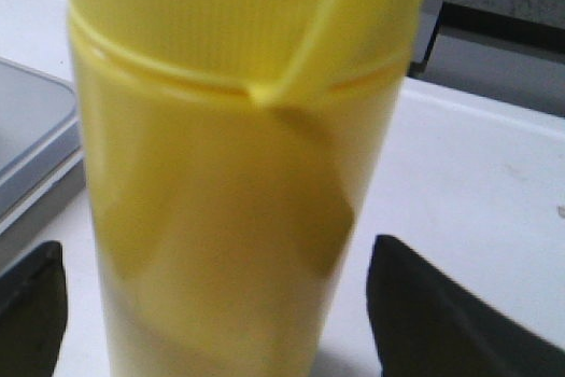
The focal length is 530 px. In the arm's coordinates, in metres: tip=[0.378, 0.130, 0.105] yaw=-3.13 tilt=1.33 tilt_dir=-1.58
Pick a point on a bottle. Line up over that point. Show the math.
Bottle: pixel (231, 157)
Spot straight below the gripper: (230, 278)
Gap right in the picture ≈ -0.002 m
Gap up in the picture ≈ -0.010 m, after correcting for the viewing angle (in raw pixels, the point is above the landing spot)
Picture right, in the arm's axes = (cos(yaw), sin(yaw)) = (cos(-3.13), sin(-3.13)) = (-1.000, -0.012)
Picture up, in the arm's axes = (-sin(yaw), cos(yaw)) = (0.012, -1.000)
Move = gap right * picture right + gap up * picture up = -0.002 * (-1.000, -0.012) + (-0.010) * (0.012, -1.000) = (0.002, 0.010) m
New position = tip + move = (0.378, 0.130) + (0.002, 0.010) = (0.380, 0.140) m
Distance to move = sqrt(0.002^2 + 0.010^2) = 0.010 m
Lined up before moving (within 0.02 m)? 0.010 < 0.02, so yes
